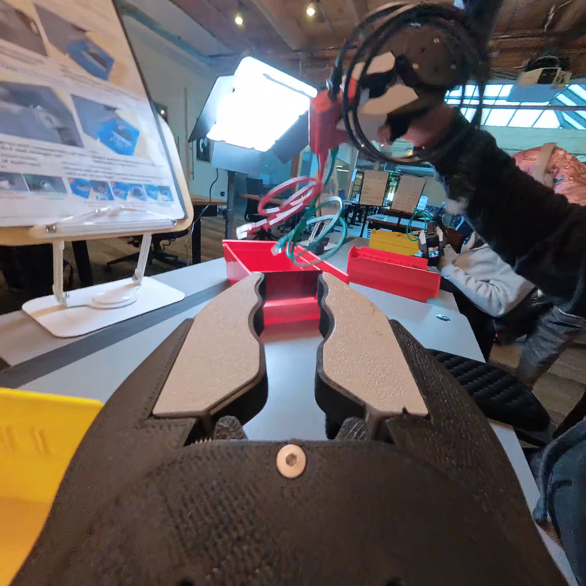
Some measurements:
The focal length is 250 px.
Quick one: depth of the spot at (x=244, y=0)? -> Looks like 139.4 in.
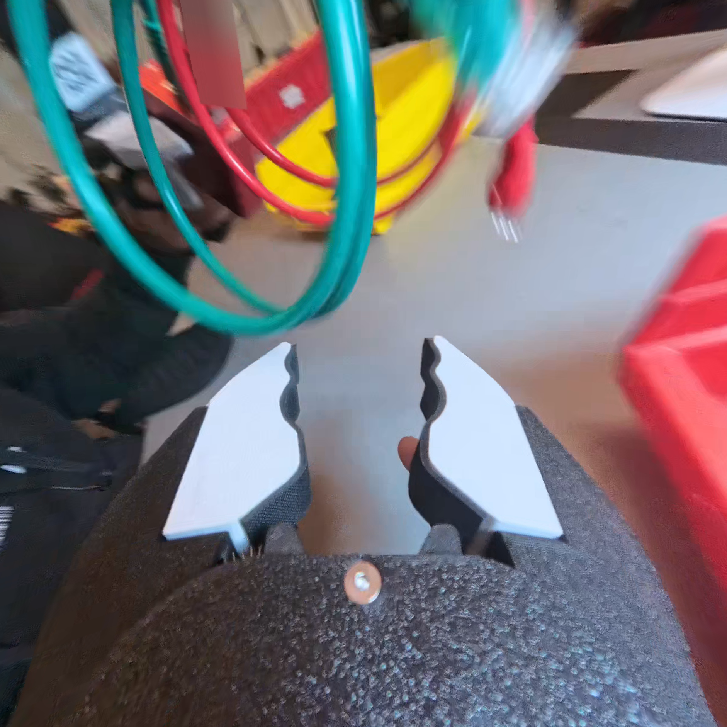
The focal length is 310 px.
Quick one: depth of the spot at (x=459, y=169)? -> Looks like 15.6 in.
